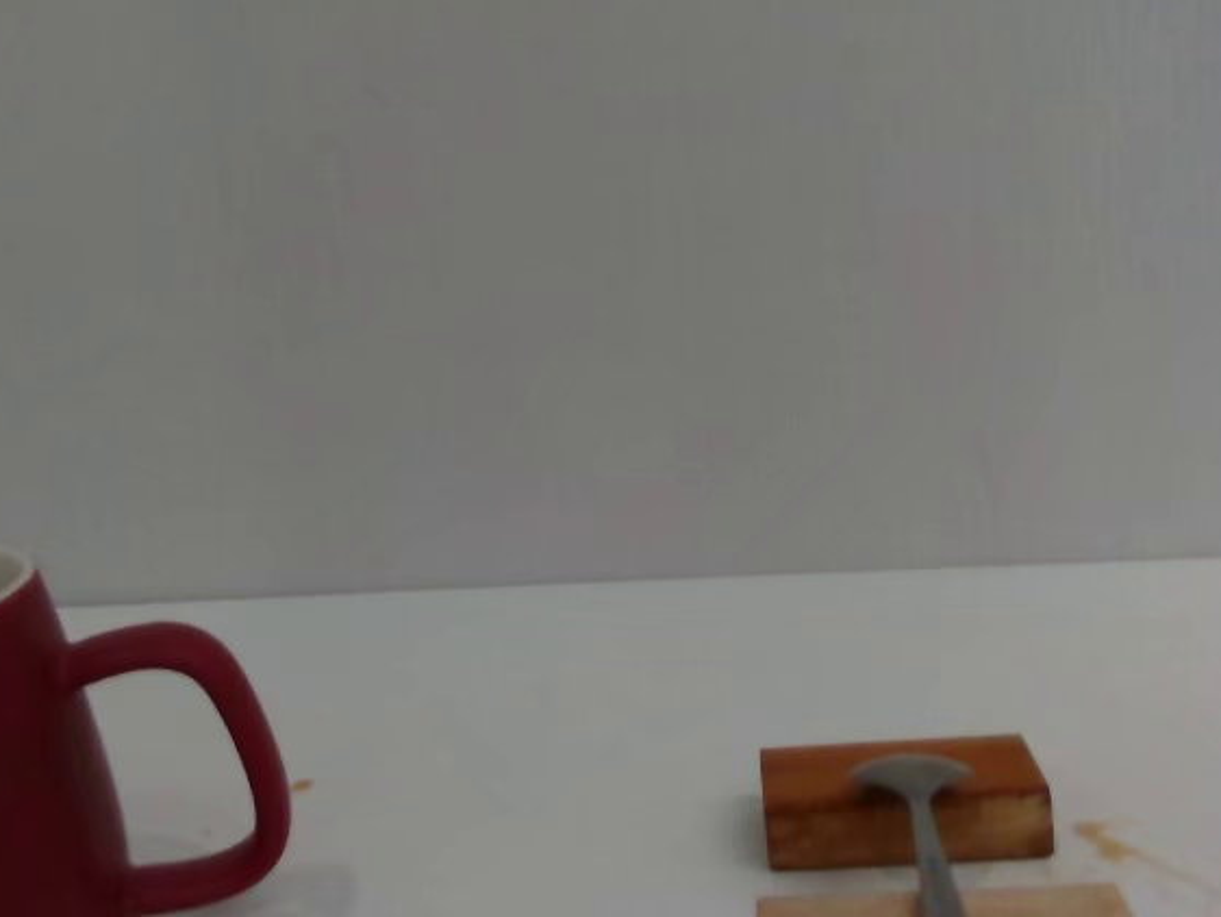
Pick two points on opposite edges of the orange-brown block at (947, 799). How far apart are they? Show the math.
Physical span ≈ 6.0 cm
Edges: (765, 810), (1047, 794)
Apparent span = √((1047 - 765)² + (810 - 794)²) = 282 px
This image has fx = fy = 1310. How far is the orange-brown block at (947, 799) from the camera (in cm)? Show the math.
Distance = focal length × physical span / apparent span = 1310 × 6.0 / 282 = 27.9 cm
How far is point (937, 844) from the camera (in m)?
0.28
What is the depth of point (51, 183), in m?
0.48
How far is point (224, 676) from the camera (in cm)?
26.5
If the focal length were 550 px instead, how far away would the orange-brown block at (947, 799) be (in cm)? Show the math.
Distance = focal length × physical span / apparent span = 550 × 6.0 / 282 = 11.7 cm
